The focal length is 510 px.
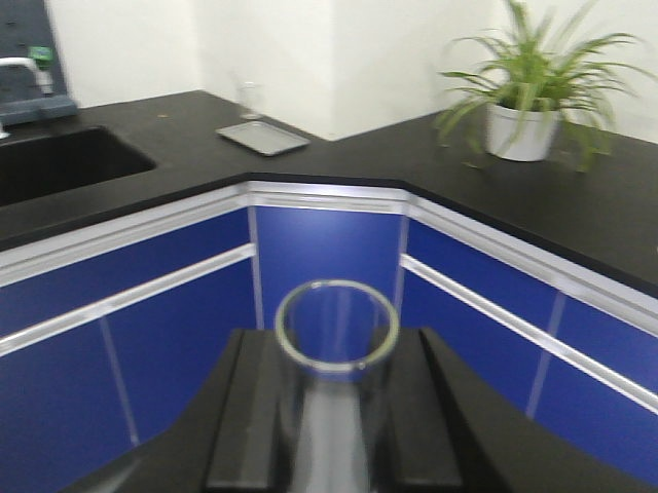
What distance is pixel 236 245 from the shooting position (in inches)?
49.88

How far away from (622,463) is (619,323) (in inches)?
11.52

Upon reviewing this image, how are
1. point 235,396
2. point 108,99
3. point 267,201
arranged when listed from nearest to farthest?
point 235,396, point 267,201, point 108,99

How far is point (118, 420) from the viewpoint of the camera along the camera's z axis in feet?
3.959

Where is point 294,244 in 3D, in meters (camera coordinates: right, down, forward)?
(-0.086, 0.038, 1.287)

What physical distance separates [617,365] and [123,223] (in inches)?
38.33

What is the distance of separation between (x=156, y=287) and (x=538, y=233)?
81.0cm

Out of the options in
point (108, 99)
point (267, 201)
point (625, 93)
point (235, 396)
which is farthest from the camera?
point (108, 99)

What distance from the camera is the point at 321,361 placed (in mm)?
102

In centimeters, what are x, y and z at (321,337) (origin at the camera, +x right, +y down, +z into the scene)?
(-0.1, 2.3, 10.7)

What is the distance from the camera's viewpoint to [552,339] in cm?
100.9

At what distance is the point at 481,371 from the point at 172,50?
137.5 centimetres

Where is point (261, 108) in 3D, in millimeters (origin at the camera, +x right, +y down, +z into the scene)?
(-203, -373, 1552)

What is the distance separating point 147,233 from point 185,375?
0.423 meters

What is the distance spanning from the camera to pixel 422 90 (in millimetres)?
1538

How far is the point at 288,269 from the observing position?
52.25 inches

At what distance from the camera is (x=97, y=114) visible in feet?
5.027

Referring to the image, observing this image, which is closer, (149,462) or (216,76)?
(149,462)

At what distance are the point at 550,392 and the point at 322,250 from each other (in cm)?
59.9

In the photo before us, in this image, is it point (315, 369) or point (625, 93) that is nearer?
point (315, 369)

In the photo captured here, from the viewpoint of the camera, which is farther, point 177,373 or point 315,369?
point 177,373

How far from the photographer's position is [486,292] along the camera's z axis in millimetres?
1105

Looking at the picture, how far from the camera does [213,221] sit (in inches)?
46.93
